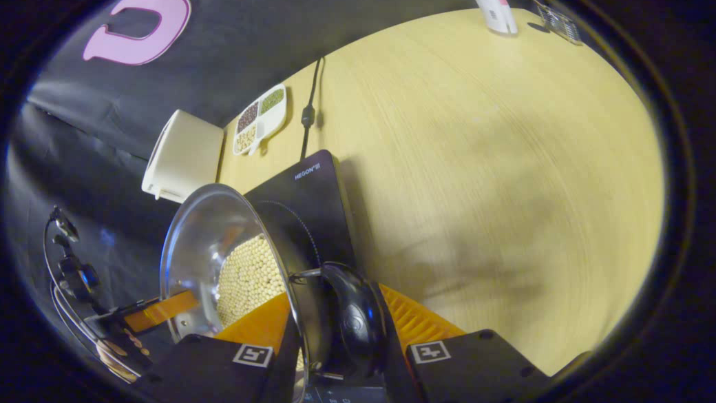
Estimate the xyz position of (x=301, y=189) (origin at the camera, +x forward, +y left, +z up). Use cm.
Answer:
(23.3, 6.0, 1.5)

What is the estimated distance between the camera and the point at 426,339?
0.078 metres

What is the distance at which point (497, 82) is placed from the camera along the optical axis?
0.669 feet

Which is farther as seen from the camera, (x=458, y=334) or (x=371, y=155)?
(x=371, y=155)

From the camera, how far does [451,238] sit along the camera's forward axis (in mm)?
199

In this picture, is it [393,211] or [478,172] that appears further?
[393,211]

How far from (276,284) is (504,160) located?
10.57 inches

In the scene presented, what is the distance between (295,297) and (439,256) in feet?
0.483

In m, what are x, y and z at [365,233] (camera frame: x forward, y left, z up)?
(0.246, -0.008, -0.040)

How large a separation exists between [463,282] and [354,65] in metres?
0.411

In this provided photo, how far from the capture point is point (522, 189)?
0.173m

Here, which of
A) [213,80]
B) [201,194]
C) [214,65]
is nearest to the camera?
[201,194]

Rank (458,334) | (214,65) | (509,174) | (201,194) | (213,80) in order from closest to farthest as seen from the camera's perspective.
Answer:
(458,334) → (509,174) → (201,194) → (214,65) → (213,80)

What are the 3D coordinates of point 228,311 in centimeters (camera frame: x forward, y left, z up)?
(21.5, 16.2, -16.2)

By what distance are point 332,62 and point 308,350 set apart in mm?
499

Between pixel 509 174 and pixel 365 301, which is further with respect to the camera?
pixel 509 174

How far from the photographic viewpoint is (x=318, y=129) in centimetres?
32.5

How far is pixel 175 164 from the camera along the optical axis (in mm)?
333

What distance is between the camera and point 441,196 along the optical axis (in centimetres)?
21.4

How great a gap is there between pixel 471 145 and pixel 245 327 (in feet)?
0.855

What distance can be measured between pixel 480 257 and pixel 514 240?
39 millimetres

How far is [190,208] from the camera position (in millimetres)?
219

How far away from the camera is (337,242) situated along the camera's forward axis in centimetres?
20.1
